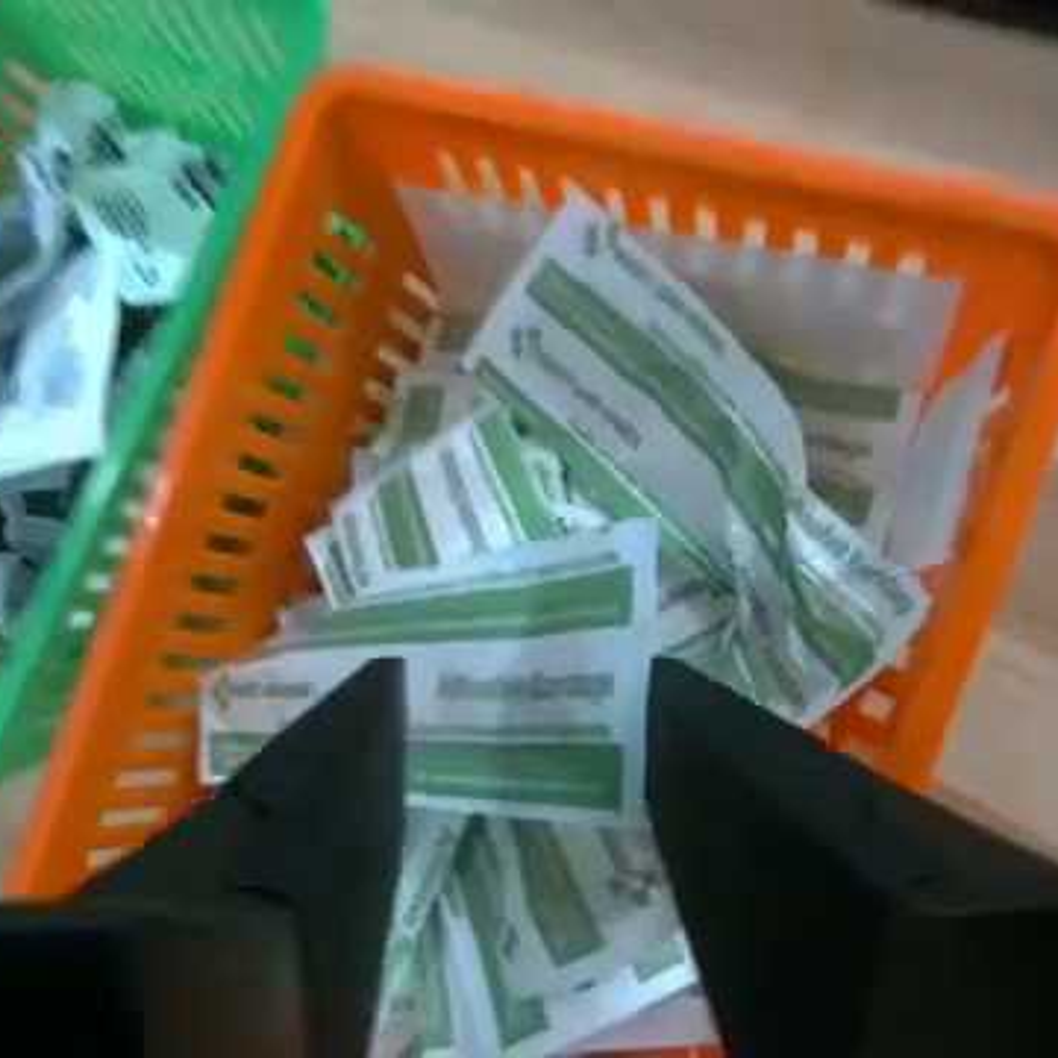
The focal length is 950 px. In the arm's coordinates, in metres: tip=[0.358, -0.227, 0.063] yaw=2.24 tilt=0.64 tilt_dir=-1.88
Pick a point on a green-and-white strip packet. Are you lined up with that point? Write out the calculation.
Green-and-white strip packet: at (501, 674)
Where the gripper would land if lowered vertically: (558, 691)
Offset right in the picture ≈ -0.008 m
Offset up in the picture ≈ 0.001 m
Picture right, in the arm's axes = (cos(yaw), sin(yaw)) = (cos(2.24), sin(2.24)) = (-0.620, 0.784)
Picture up, in the arm's axes = (-sin(yaw), cos(yaw)) = (-0.784, -0.620)
Move = offset right × picture right + offset up × picture up = -0.008 × (-0.620, 0.784) + 0.001 × (-0.784, -0.620) = (0.004, -0.007) m
New position = tip + move = (0.358, -0.227) + (0.004, -0.007) = (0.362, -0.234) m
Distance to move = √(0.004² + (-0.007)²) = 0.008 m
Lined up (within 0.02 m)? 0.008 < 0.02, so yes
